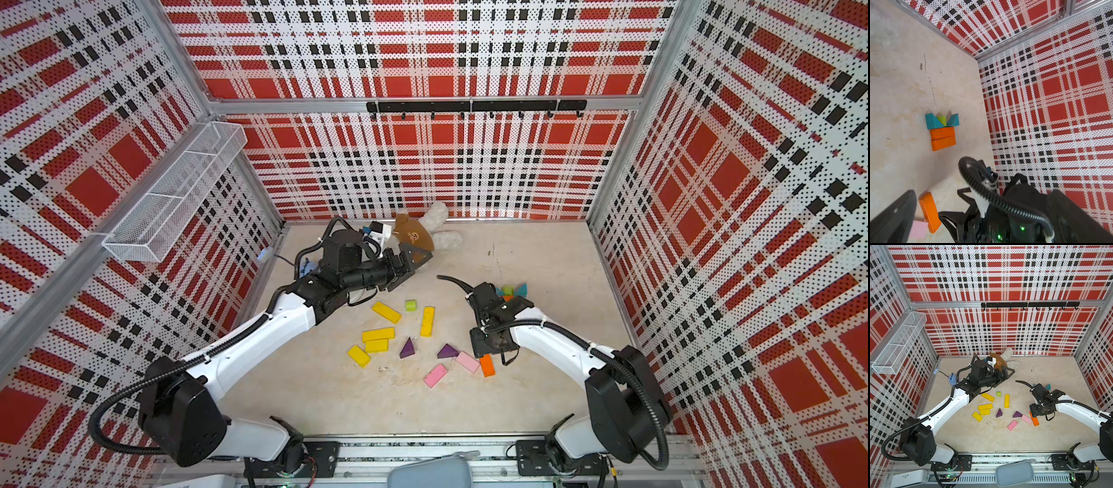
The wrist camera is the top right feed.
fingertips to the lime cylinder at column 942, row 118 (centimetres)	35.5
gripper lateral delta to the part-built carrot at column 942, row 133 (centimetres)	12.0 to the left
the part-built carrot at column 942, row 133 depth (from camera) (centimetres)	41.2
